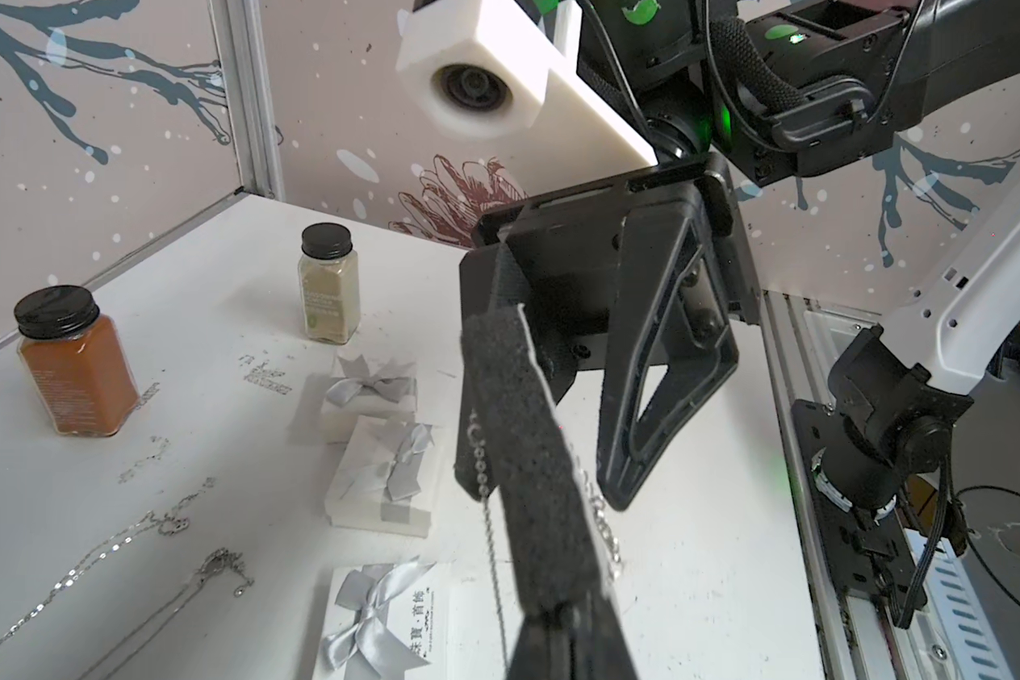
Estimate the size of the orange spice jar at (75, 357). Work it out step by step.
Real size ≈ 11.2 cm
Opposite edges: (43, 289), (112, 434)
Apparent size = √((112 − 43)² + (434 − 289)²) = 161 px
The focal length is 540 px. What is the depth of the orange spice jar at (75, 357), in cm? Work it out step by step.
Depth = focal length × real size ÷ apparent size = 540 × 11.2 ÷ 161 = 37.6 cm
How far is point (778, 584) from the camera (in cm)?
41.9
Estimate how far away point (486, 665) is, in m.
0.342
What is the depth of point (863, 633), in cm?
39.7
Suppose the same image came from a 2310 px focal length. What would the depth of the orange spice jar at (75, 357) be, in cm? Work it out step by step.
Depth = focal length × real size ÷ apparent size = 2310 × 11.2 ÷ 161 = 160.7 cm
